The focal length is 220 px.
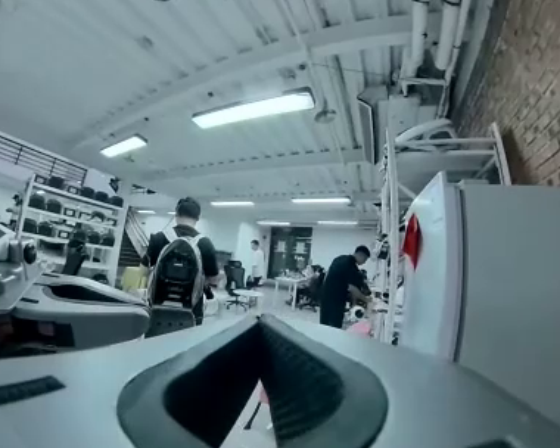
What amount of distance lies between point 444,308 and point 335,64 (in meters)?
1.962

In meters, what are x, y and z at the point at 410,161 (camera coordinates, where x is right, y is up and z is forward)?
(0.711, 0.328, 1.095)

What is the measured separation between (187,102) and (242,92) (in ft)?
2.260

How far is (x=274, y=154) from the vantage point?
3379 mm

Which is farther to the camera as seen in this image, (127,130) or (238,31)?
(127,130)

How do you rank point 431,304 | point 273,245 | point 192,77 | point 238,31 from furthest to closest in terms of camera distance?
point 273,245 > point 192,77 > point 238,31 > point 431,304

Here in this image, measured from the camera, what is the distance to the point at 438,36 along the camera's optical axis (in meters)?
0.989

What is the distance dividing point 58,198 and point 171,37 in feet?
11.365

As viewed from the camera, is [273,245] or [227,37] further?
[273,245]

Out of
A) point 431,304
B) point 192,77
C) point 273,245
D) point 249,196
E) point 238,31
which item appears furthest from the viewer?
point 273,245

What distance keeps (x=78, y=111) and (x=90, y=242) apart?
2438mm

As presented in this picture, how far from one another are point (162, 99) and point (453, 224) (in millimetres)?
2487

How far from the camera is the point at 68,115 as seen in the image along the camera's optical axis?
2270 mm

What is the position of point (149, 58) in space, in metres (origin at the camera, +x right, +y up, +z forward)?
(-1.194, 1.535, 1.534)

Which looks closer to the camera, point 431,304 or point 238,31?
point 431,304

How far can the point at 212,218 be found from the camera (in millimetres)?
4897

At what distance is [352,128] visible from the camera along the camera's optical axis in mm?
2570

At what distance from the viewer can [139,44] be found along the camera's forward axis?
1.368 meters

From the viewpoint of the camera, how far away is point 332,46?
4.080 ft

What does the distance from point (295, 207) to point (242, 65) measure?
3.188 m

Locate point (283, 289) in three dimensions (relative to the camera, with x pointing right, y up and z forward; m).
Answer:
(0.093, -1.495, 4.990)

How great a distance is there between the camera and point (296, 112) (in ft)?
7.665

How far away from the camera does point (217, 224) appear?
4861mm
